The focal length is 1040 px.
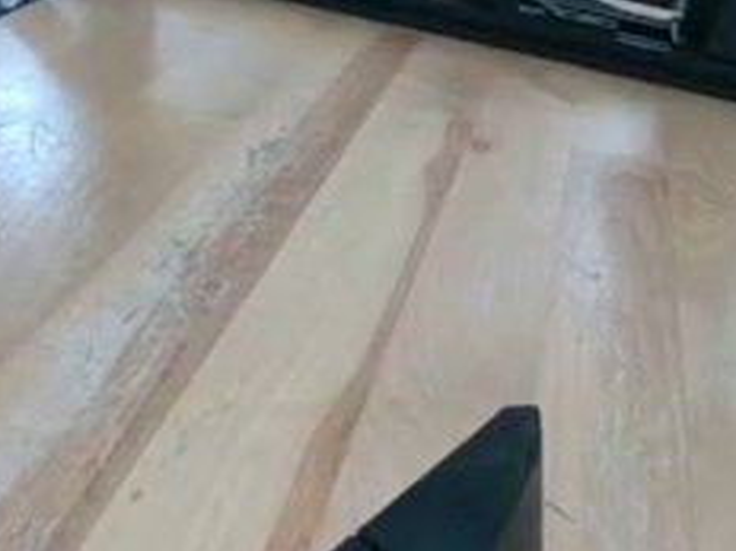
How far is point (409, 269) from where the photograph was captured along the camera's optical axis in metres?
0.36

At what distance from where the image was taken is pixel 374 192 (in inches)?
16.02

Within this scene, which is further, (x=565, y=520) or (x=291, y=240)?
(x=291, y=240)

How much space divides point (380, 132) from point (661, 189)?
125mm

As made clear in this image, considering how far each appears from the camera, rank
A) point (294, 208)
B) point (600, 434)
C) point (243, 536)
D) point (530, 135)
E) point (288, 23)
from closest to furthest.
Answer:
point (243, 536), point (600, 434), point (294, 208), point (530, 135), point (288, 23)

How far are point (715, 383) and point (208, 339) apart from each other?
156 mm

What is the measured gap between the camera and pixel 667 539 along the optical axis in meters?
0.26

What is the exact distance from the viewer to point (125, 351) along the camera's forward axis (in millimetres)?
302

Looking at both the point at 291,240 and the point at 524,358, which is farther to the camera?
the point at 291,240

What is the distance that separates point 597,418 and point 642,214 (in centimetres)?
14.7

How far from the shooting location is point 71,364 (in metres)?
0.29

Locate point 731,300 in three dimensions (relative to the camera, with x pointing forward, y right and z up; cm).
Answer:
(37.0, 13.3, -0.9)

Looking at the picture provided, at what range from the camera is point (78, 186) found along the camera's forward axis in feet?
1.25

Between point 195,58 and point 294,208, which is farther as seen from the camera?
point 195,58

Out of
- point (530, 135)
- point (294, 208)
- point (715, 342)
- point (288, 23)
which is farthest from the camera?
point (288, 23)

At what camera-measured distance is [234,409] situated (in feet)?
0.94

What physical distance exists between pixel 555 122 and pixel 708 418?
22.6 centimetres

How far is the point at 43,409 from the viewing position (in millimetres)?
278

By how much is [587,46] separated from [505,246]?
0.23 metres

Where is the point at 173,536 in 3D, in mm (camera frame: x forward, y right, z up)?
(245, -42, -58)

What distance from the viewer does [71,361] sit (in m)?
0.30

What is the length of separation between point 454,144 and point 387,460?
214 mm

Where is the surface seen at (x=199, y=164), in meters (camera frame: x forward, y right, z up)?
(0.408, -0.061, 0.042)
